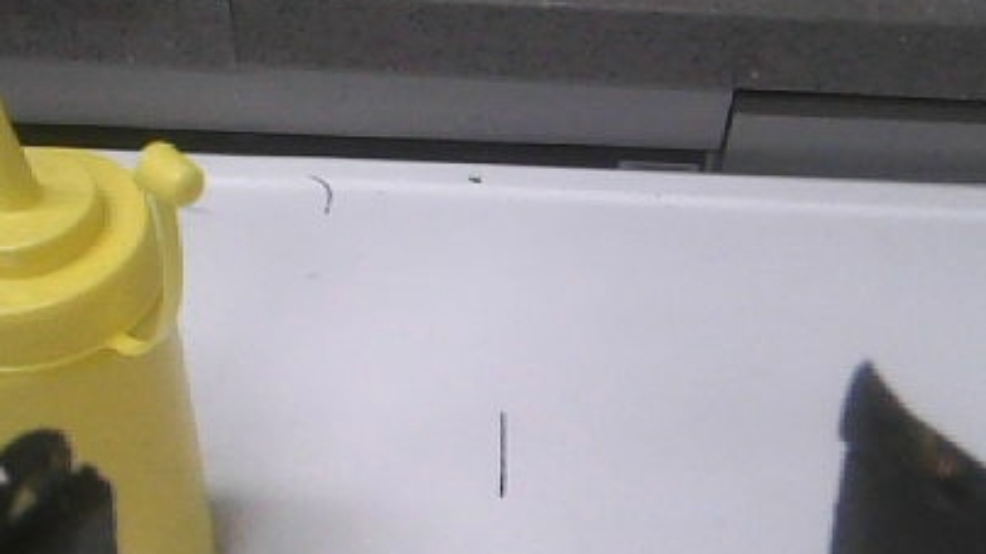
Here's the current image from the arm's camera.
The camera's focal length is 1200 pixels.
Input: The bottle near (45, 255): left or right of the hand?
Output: left
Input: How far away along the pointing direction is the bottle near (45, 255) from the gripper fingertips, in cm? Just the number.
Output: 15.3
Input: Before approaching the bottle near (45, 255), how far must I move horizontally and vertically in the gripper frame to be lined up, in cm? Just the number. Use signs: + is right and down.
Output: -9.5, 4.2
